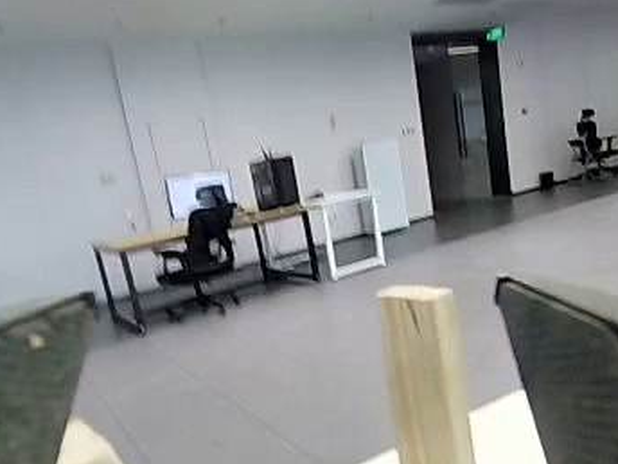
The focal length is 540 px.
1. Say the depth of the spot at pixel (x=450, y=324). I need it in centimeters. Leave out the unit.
19.5
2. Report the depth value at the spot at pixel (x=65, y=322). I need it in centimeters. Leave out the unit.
8.0
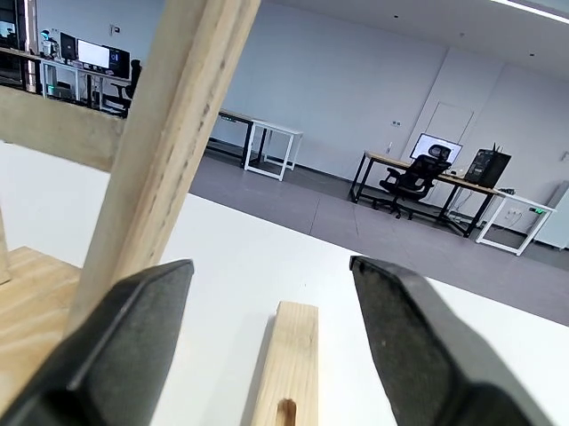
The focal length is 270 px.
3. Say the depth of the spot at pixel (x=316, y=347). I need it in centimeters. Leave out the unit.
19.7
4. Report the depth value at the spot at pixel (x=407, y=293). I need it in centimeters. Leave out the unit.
6.6
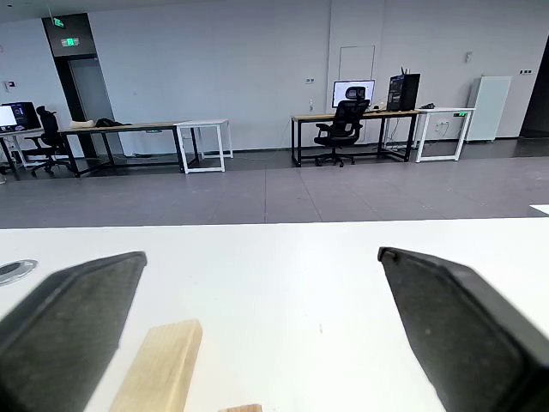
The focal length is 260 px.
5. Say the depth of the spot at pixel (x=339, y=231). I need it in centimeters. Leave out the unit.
42.6
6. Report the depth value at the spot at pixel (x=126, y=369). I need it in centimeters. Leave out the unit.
22.6
